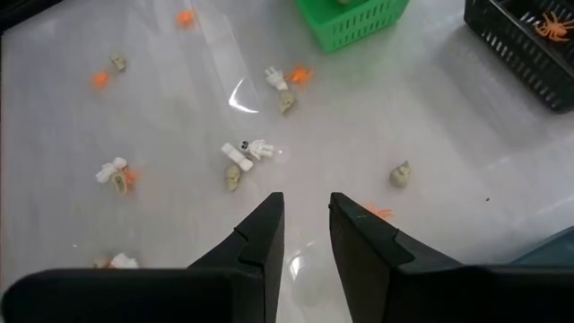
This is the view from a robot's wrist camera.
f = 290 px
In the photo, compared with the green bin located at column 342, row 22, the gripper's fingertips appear lower.
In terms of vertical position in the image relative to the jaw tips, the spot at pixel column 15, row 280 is further down.
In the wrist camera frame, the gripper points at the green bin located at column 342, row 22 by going up.
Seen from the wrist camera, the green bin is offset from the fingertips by 43 millimeters to the right.
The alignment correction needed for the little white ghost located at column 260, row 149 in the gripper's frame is 35 millimeters to the left and 36 millimeters down.
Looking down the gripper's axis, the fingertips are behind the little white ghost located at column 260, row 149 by 177 millimeters.
